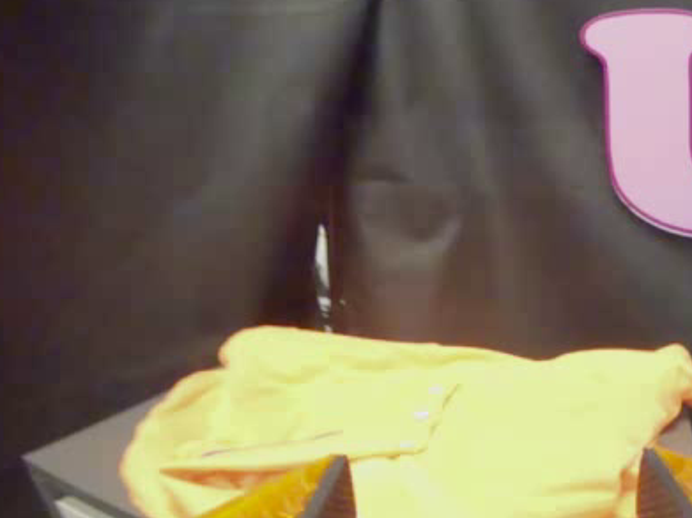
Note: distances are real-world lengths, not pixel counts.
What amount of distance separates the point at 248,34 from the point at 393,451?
54.6cm

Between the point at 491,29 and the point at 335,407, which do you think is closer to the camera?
the point at 335,407

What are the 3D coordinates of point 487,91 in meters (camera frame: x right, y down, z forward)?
(0.174, -0.248, 0.697)

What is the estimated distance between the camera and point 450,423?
386 mm

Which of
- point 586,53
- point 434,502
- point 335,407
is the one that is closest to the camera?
point 434,502

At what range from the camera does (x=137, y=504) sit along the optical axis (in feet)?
0.976

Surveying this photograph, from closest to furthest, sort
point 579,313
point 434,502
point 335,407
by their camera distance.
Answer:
point 434,502, point 335,407, point 579,313

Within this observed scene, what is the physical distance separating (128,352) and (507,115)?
0.564m

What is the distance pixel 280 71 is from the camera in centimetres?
67.8

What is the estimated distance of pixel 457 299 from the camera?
77.8cm

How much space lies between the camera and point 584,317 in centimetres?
70.9

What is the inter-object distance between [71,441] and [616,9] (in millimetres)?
756

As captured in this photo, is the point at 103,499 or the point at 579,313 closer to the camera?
the point at 103,499

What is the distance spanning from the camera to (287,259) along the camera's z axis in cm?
77.3

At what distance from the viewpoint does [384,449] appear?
1.147 ft

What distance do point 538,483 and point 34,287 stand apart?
1.652 feet

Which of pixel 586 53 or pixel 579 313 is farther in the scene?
pixel 579 313

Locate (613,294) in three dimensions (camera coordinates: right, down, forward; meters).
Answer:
(0.335, 0.056, 0.679)

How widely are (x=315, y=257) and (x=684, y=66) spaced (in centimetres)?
56.6

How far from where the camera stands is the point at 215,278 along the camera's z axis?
687 mm

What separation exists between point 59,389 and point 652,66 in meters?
0.795

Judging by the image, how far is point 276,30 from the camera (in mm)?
663

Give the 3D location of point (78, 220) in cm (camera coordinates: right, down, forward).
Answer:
(-28.1, -4.0, 55.7)
